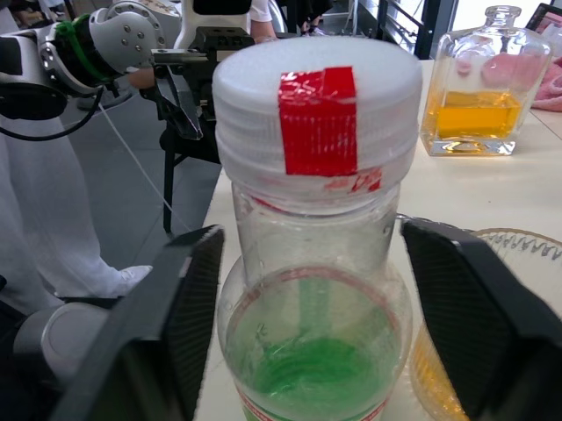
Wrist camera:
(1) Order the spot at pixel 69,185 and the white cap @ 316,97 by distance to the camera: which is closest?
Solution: the white cap @ 316,97
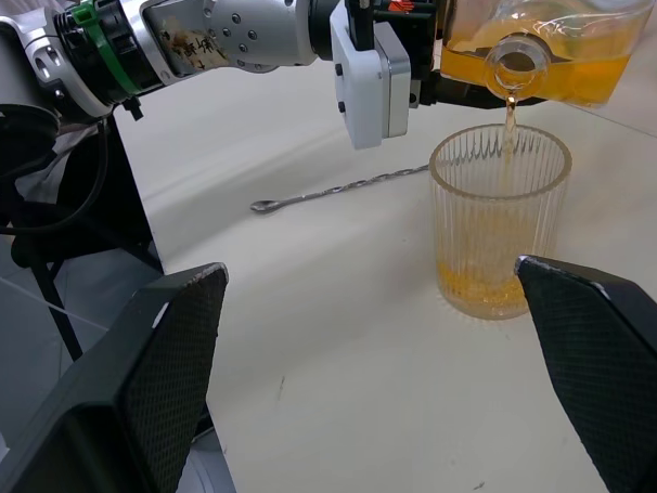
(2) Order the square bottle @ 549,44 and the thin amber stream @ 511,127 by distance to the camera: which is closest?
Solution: the square bottle
